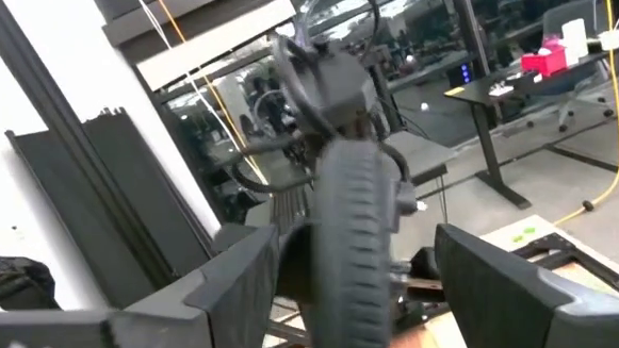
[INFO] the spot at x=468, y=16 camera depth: 11 ft
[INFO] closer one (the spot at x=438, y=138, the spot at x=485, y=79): the spot at x=485, y=79
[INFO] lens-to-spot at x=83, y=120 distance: 10 ft
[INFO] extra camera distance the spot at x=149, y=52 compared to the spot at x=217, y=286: 11 ft
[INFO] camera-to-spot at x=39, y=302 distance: 2 ft
